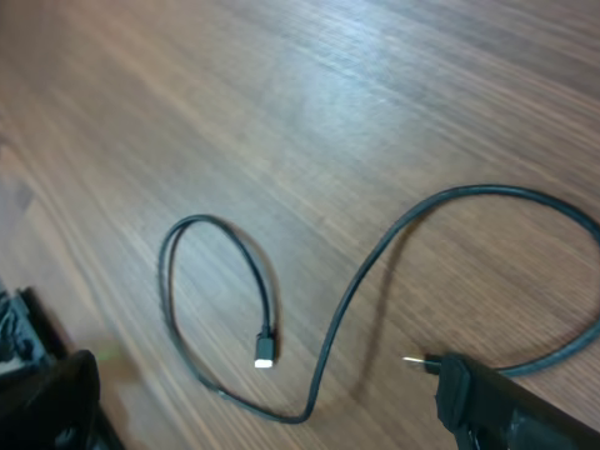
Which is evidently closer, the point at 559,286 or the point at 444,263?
the point at 559,286

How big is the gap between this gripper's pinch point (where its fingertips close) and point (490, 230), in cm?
19.2

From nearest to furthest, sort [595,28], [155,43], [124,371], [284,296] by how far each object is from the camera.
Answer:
[595,28], [284,296], [155,43], [124,371]

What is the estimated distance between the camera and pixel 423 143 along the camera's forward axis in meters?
0.262

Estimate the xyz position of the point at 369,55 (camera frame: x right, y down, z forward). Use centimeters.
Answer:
(4.7, -11.5, 27.8)

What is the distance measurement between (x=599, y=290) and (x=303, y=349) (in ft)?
0.627

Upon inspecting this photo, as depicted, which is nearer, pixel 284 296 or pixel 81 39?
pixel 284 296

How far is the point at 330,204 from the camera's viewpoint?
0.298 meters

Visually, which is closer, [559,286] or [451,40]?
[559,286]

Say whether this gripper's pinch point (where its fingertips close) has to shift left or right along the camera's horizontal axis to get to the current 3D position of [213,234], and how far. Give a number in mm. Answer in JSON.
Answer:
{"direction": "left", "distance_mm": 72}

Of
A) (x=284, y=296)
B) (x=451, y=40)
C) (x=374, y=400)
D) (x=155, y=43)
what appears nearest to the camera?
(x=451, y=40)

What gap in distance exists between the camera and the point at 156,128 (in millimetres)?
396

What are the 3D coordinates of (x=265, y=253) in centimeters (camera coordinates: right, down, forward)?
(-2.9, 2.3, 33.0)

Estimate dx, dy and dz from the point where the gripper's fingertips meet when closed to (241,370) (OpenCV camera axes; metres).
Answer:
(-0.045, 0.091, 0.253)

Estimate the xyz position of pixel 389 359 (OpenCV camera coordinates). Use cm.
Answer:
(6.0, 9.1, 27.9)

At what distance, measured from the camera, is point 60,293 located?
507 millimetres

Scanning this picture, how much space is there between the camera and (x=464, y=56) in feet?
0.813

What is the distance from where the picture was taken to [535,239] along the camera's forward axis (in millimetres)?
232

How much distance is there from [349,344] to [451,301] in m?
0.079

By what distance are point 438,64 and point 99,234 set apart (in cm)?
39.2

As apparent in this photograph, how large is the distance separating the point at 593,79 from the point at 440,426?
0.713 ft

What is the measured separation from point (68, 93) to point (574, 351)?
555mm

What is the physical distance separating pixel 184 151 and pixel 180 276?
0.392 feet

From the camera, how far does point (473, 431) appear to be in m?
0.086

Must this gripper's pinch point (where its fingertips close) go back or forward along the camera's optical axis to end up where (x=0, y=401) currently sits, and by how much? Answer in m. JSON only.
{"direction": "back", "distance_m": 0.030}

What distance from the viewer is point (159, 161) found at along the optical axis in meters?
0.395

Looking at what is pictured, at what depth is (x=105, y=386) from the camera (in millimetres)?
461
